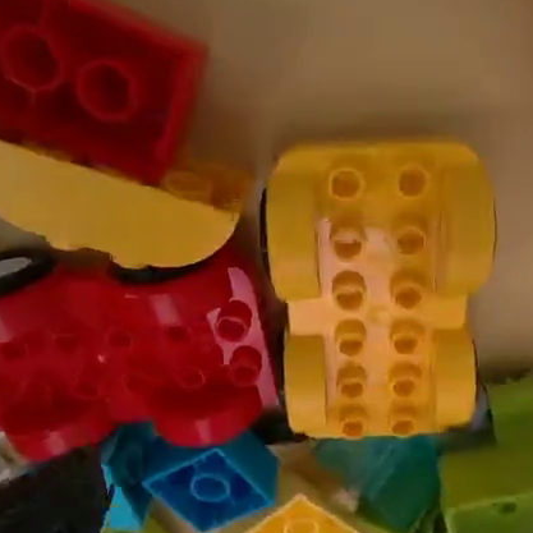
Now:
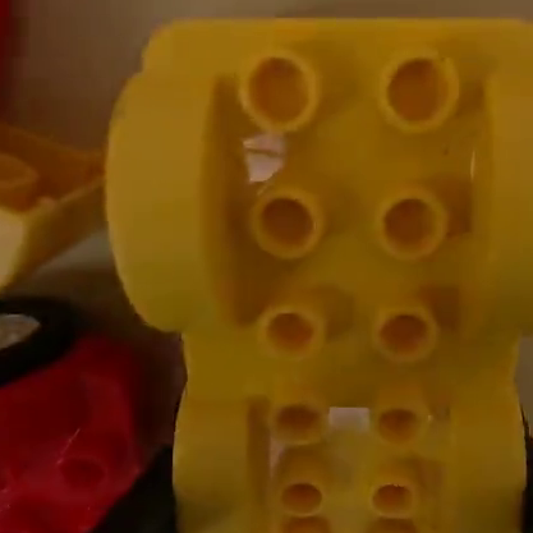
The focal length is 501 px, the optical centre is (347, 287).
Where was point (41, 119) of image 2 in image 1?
[206, 152]
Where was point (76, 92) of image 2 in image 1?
[228, 138]
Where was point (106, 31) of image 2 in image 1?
[251, 106]
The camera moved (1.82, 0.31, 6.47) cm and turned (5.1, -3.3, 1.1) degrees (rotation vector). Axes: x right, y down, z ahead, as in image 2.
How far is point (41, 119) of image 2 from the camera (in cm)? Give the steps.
Match in image 1: (206, 152)
Lens distortion: small
With the camera's turn undone = (206, 152) rotated by (-5.1, 3.3, -1.1) degrees = (237, 203)
Parallax in x = 237 − 41 = 196 px
Pixels from centre = 237 − 347 = -110 px
Depth = (focal length × move right − pixels from centre × move ahead) / parallax = (501 × 1.82 − (-110) × 6.47) / 196 = (911.82 − (-711.7)) / 196 = 1623.52 / 196 = 8.3 cm
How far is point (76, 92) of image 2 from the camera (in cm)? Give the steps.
Match in image 1: (228, 138)
Lens distortion: small
With the camera's turn undone = (228, 138) rotated by (-5.1, 3.3, -1.1) degrees = (258, 189)
Parallax in x = 258 − 76 = 182 px
Pixels from centre = 258 − 347 = -89 px
Depth = (focal length × move right − pixels from centre × move ahead) / parallax = (501 × 1.82 − (-89) × 6.47) / 182 = (911.82 − (-575.83)) / 182 = 1487.65 / 182 = 8.2 cm
